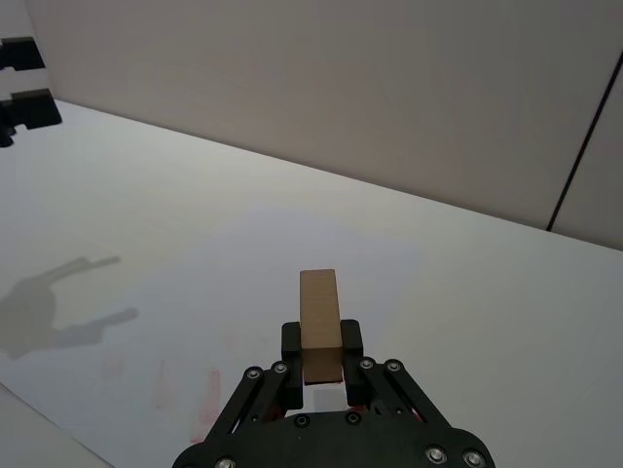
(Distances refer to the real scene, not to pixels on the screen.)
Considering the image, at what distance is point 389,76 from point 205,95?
0.298 m

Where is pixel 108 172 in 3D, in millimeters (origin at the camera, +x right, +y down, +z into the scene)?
(-278, -86, 529)

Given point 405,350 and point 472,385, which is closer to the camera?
point 472,385

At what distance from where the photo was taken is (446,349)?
29.9 centimetres

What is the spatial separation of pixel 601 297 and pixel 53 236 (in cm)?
54.4

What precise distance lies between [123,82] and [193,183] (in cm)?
31.9

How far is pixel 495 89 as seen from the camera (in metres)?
0.403

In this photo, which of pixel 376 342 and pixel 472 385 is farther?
pixel 376 342

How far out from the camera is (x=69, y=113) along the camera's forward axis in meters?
0.734

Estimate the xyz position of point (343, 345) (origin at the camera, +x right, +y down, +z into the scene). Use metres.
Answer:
(0.014, 0.046, 0.157)

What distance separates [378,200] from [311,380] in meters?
0.349

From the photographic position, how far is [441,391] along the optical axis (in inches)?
10.58

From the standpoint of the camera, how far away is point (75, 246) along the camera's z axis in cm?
38.2

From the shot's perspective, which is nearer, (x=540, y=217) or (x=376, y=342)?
(x=376, y=342)

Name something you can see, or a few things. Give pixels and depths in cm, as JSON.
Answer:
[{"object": "stamp", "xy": [320, 316], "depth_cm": 16.9}]

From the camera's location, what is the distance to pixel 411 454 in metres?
0.096

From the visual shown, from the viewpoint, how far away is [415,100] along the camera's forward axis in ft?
1.475

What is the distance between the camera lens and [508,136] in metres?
0.421
